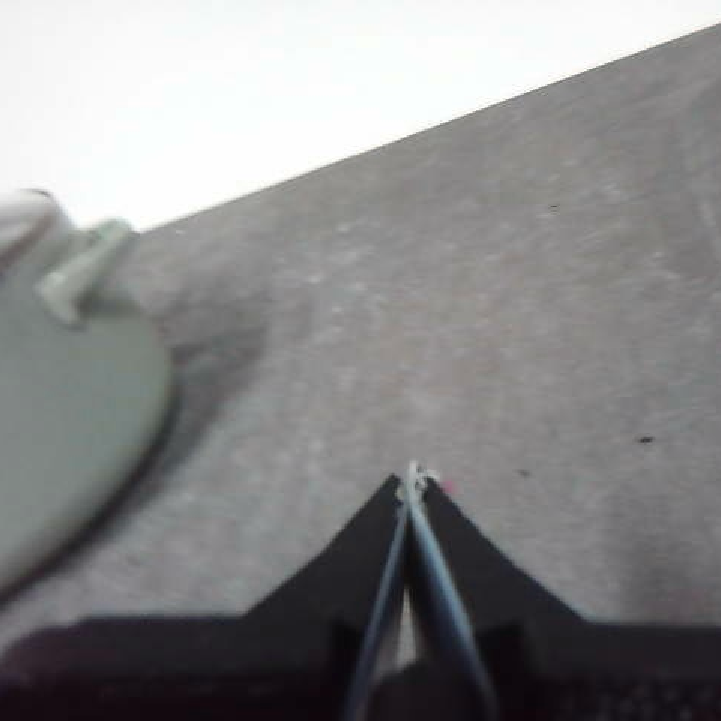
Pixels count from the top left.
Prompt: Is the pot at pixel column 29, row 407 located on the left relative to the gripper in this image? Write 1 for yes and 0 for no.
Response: 1

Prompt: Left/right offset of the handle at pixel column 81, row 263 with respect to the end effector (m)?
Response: left by 0.162

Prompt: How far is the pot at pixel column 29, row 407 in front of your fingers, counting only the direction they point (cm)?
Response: 17.2

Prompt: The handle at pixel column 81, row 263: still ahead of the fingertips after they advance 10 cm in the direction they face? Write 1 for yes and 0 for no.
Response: 1

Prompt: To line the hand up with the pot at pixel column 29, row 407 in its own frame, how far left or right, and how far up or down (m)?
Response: left by 0.179, down by 0.063

